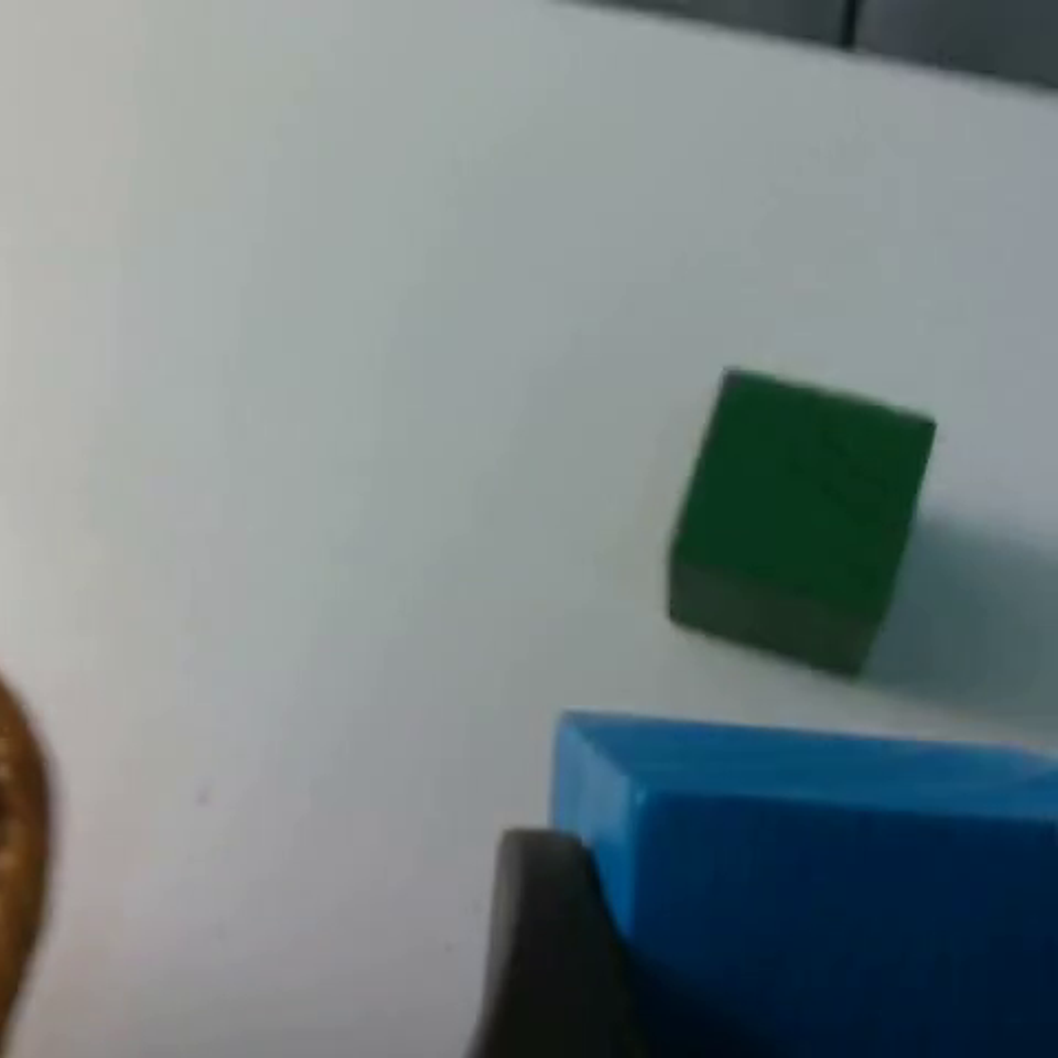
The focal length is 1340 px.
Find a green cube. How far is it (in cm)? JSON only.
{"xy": [799, 519], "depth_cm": 30.9}
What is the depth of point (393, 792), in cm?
35.9
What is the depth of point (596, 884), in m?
0.103
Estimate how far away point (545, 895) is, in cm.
10.0
